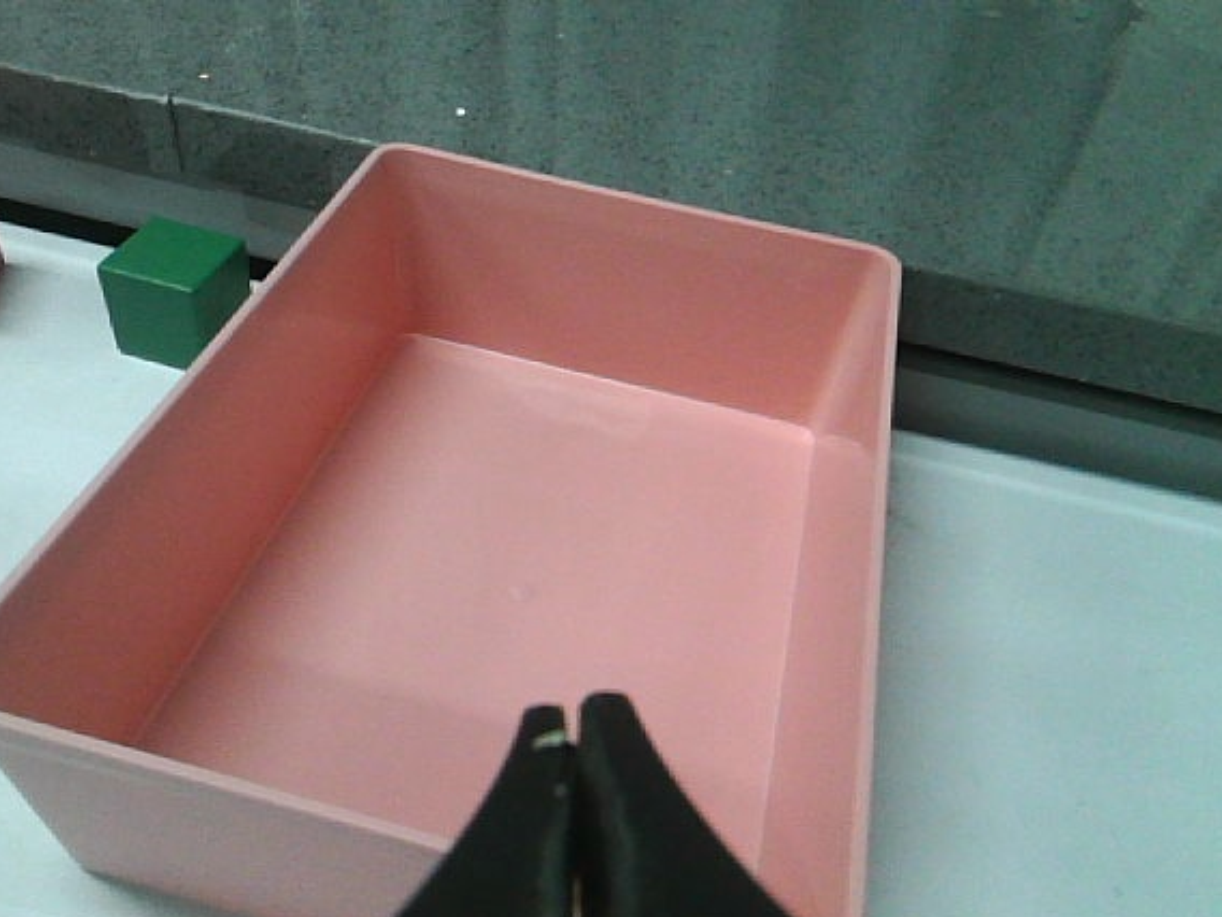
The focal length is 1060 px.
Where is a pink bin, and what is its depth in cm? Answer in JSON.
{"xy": [530, 440], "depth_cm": 50.5}
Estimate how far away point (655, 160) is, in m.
0.526
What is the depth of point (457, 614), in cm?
42.6
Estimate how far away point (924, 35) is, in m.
0.678
